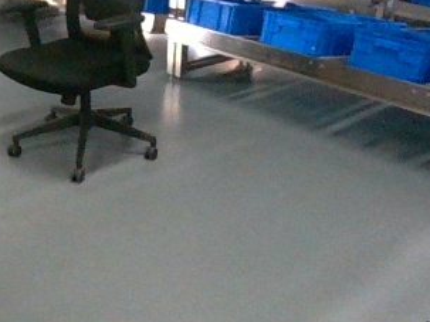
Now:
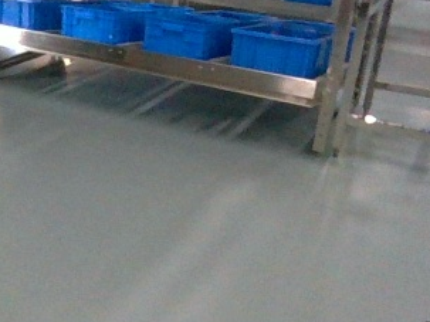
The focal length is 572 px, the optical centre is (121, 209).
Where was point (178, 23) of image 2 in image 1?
[392, 40]
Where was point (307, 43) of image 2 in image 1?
out of view
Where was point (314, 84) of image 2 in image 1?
out of view
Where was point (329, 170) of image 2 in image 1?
out of view
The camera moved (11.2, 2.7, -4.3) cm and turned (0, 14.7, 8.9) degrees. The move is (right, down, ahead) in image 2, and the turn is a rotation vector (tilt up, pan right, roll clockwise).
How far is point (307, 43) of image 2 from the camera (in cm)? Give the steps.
In image 1: out of view, so can't triangulate
Depth ≈ 218.6 cm
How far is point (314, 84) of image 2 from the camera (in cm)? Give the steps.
In image 1: out of view, so can't triangulate
Depth ≈ 221.3 cm
